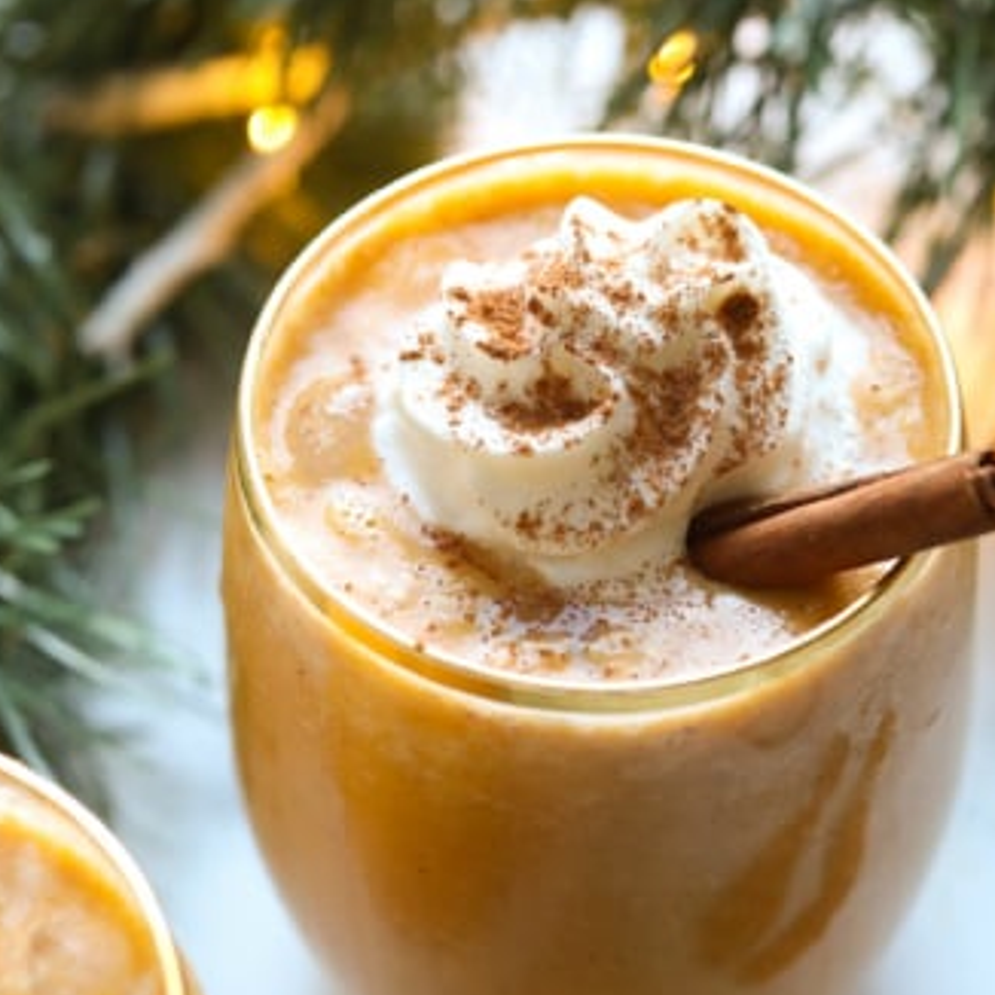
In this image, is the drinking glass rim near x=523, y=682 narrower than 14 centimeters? Yes.
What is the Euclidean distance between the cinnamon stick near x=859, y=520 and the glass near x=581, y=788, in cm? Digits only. 4.1
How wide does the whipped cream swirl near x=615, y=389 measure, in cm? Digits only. 5.4
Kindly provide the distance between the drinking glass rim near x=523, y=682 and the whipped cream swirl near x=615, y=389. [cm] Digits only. 3.9
